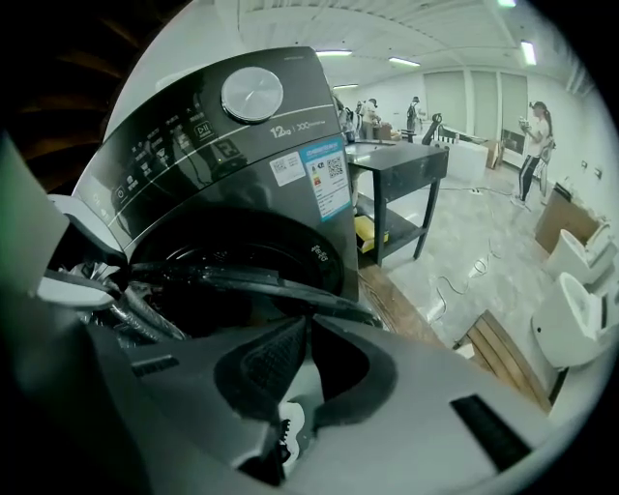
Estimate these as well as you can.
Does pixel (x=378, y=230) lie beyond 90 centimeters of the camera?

No

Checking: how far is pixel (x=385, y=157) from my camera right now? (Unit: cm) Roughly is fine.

53 centimeters

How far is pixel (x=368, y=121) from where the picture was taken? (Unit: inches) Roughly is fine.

108 inches

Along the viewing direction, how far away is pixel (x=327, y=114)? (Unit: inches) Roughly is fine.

6 inches

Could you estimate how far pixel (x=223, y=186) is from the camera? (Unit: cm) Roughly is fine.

15 centimeters

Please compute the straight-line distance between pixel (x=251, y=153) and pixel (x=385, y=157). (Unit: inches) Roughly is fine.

24 inches

